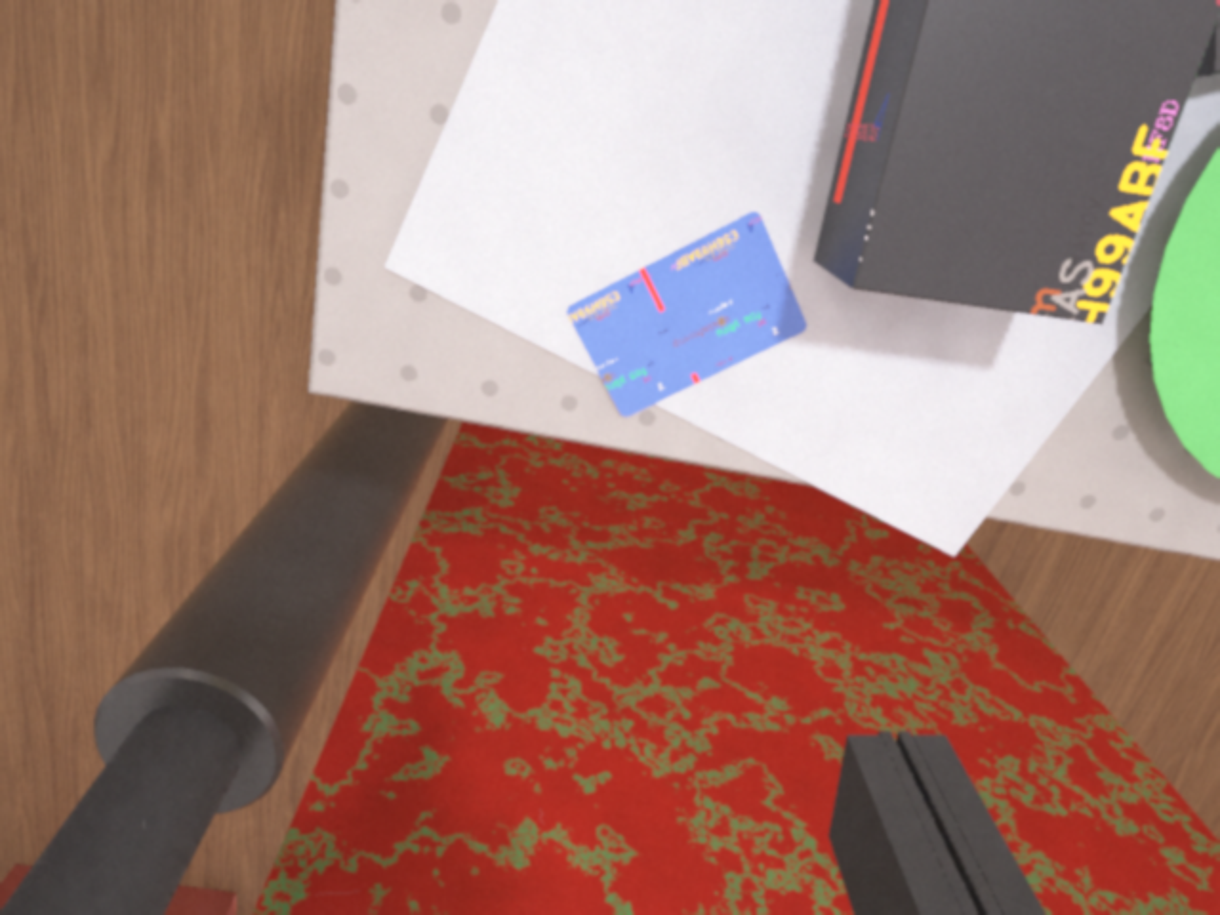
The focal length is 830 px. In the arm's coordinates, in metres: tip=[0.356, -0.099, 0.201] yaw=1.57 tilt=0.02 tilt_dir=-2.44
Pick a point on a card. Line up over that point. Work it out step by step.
Card: pixel (689, 315)
Where the gripper would land: (687, 322)
Gap right in the picture ≈ 0.000 m
Gap up in the picture ≈ 0.003 m
Picture right, in the arm's axes = (cos(yaw), sin(yaw)) = (cos(1.57), sin(1.57)) = (0.001, 1.000)
Picture up, in the arm's axes = (-sin(yaw), cos(yaw)) = (-1.000, 0.001)
Move = gap right * picture right + gap up * picture up = 0.000 * (0.001, 1.000) + 0.003 * (-1.000, 0.001) = (-0.003, 0.000) m
Goal = tip + move = (0.356, -0.099) + (-0.003, 0.000) = (0.353, -0.099) m
Length of the move = sqrt((-0.003)^2 + 0.000^2) = 0.003 m
Lined up to begin with (within 0.02 m)? 0.003 < 0.02, so yes
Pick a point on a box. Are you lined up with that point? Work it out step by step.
Box: pixel (1007, 147)
Where the gripper would land: (687, 322)
Gap right in the picture ≈ 0.091 m
Gap up in the picture ≈ 0.073 m
Picture right, in the arm's axes = (cos(yaw), sin(yaw)) = (cos(1.57), sin(1.57)) = (0.001, 1.000)
Picture up, in the arm's axes = (-sin(yaw), cos(yaw)) = (-1.000, 0.001)
Move = gap right * picture right + gap up * picture up = 0.091 * (0.001, 1.000) + 0.073 * (-1.000, 0.001) = (-0.073, 0.091) m
Goal = tip + move = (0.356, -0.099) + (-0.073, 0.091) = (0.283, -0.008) m
Length of the move = sqrt((-0.073)^2 + 0.091^2) = 0.117 m
Lined up (within 0.02 m)? 0.117 >= 0.02, so no
